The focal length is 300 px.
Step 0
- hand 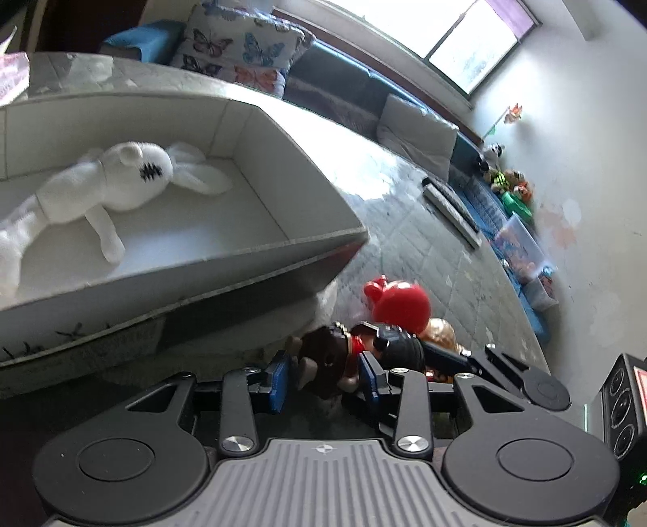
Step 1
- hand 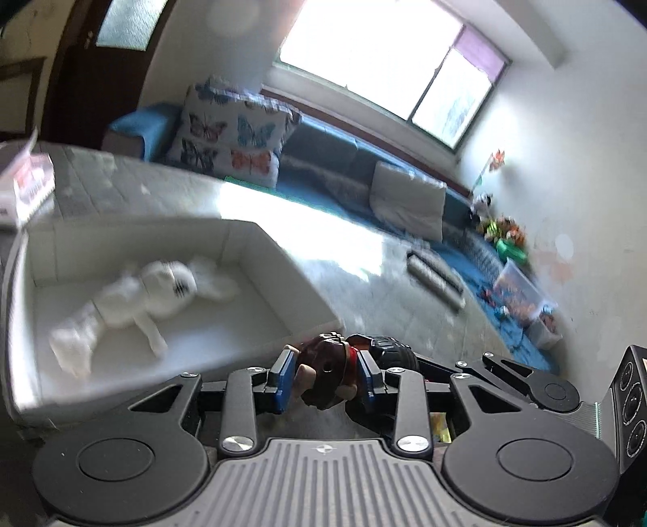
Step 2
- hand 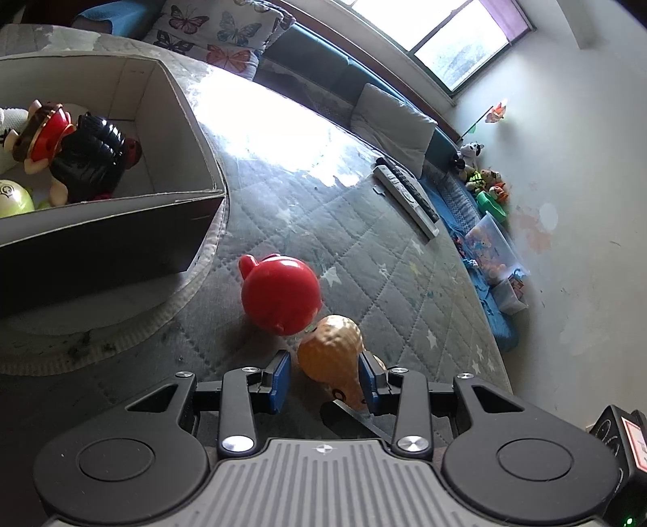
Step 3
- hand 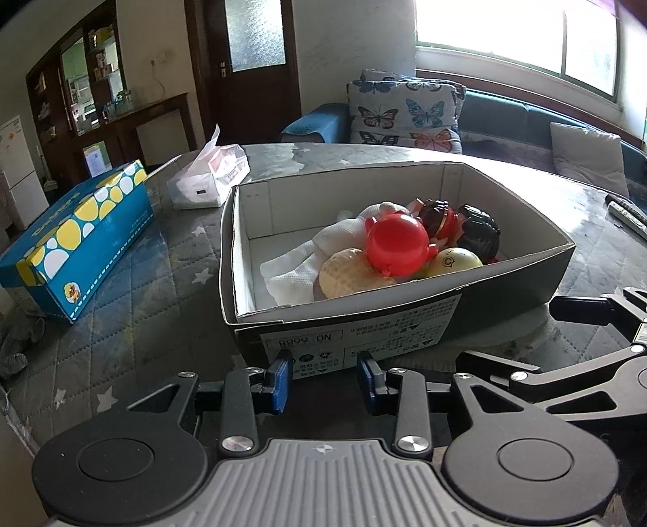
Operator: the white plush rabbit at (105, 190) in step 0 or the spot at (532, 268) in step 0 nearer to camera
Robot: white plush rabbit at (105, 190) in step 0
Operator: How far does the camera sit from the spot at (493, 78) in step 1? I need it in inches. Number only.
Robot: 88.1
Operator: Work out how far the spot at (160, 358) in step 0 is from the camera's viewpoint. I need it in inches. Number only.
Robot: 5.9
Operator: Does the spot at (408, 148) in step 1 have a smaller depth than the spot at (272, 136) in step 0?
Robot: No.
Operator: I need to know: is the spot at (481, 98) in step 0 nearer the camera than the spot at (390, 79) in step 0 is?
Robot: No.
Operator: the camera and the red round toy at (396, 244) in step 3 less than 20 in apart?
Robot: Yes.
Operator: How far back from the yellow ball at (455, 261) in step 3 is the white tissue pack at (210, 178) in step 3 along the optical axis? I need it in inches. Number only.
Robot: 6.4
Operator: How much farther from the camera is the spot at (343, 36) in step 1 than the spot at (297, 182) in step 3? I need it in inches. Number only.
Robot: 65.9
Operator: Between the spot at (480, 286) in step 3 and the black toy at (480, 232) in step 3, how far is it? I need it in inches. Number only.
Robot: 3.8
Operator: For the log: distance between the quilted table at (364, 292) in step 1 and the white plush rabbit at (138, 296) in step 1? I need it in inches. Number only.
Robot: 13.5
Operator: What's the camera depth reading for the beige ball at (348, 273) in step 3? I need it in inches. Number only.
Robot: 8.7
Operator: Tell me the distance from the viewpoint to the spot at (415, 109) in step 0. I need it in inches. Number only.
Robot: 64.3
